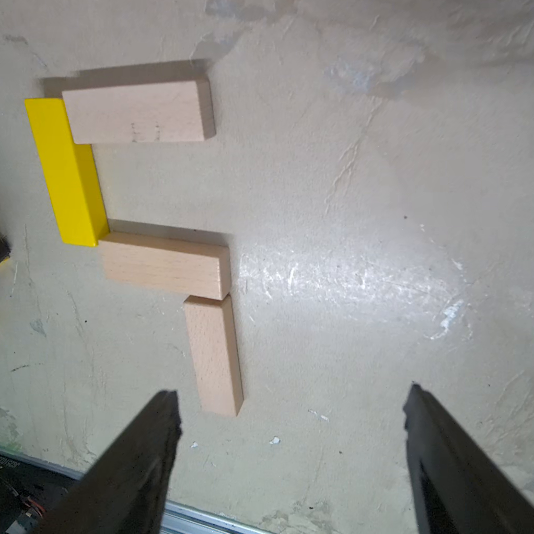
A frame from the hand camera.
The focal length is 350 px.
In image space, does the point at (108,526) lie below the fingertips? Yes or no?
Yes
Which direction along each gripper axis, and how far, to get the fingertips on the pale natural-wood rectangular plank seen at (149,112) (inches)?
3.2 to the left / 2.0 up / 5.3 forward
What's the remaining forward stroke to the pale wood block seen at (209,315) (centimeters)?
12.0
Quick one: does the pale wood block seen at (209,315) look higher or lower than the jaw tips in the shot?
Higher
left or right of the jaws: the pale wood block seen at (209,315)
left
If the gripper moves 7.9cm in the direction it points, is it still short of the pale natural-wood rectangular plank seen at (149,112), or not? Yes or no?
Yes
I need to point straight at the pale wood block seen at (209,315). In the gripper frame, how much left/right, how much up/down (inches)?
2.2 to the left / 2.7 down
